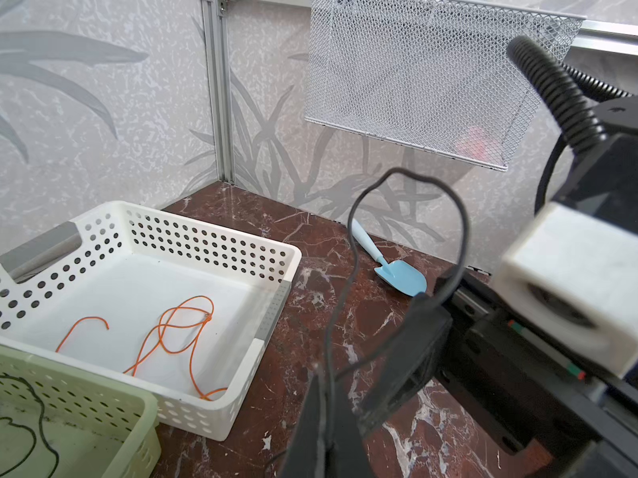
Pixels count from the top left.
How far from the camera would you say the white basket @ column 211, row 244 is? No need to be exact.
roughly 40 centimetres

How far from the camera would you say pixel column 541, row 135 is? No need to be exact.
roughly 45 centimetres

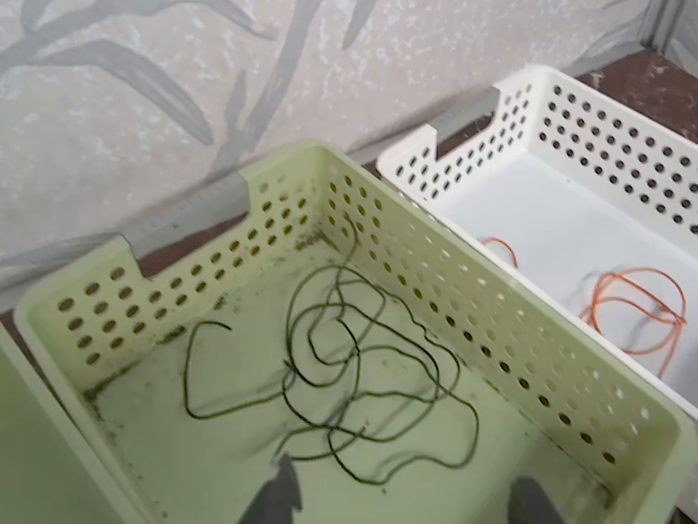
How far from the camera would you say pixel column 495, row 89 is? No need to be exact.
roughly 45 centimetres

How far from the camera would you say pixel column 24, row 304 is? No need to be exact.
roughly 32 centimetres

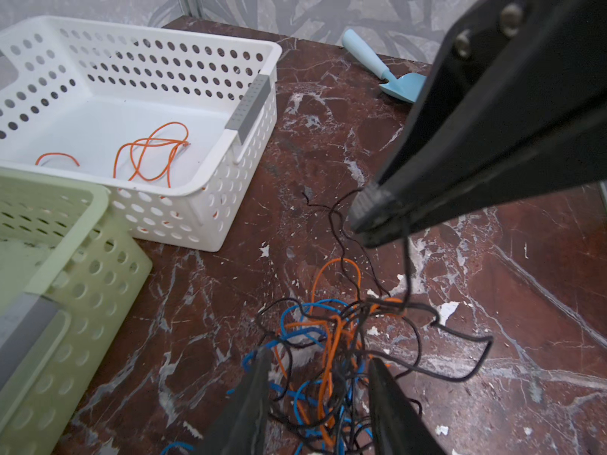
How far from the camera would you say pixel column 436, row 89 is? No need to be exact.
roughly 8 centimetres

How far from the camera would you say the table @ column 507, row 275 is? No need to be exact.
roughly 21 centimetres

